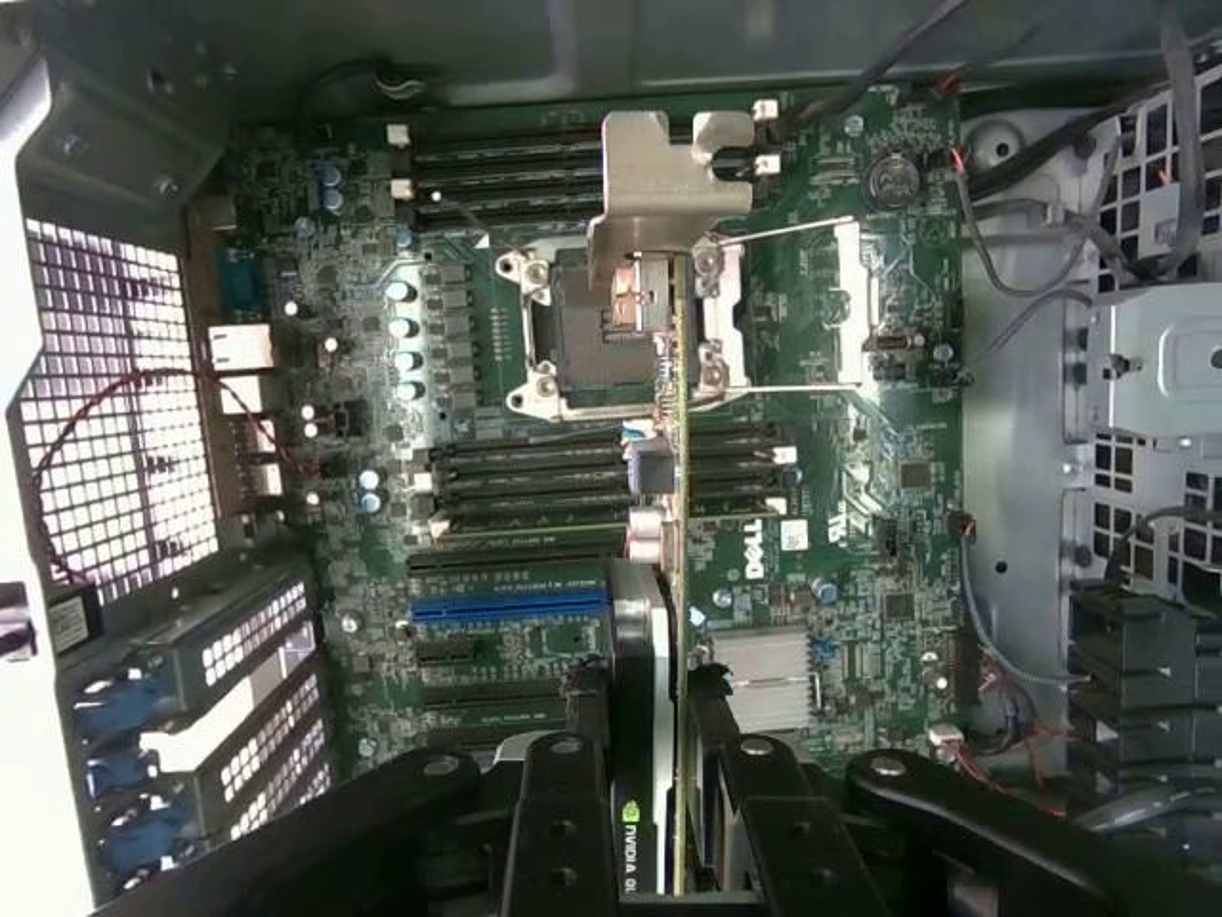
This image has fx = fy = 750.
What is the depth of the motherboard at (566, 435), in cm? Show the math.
Physical size ≈ 30.2 cm
Edge pixels: (240, 446), (959, 423)
Size in the image = √((959 − 240)² + (446 − 423)²) = 719 px
Depth = focal length × physical size / size in the image = 750 × 30.2 / 719 = 31.5 cm
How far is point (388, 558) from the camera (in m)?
0.329
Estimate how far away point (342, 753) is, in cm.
34.1
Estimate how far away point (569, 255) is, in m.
0.310
